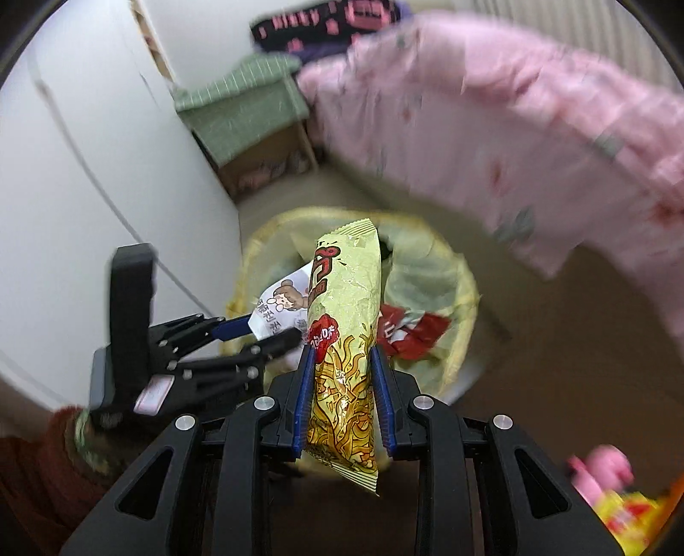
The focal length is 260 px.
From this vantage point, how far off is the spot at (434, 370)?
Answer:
Somewhere near 17.5 centimeters.
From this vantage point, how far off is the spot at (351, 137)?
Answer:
Somewhere near 96.8 centimeters.
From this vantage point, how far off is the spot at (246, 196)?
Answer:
Somewhere near 164.3 centimeters.
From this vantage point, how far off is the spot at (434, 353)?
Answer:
Somewhere near 18.5 centimeters.
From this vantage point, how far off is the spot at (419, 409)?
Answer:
Somewhere near 7.4 centimeters.
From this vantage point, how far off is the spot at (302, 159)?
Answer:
Somewhere near 161.5 centimeters.
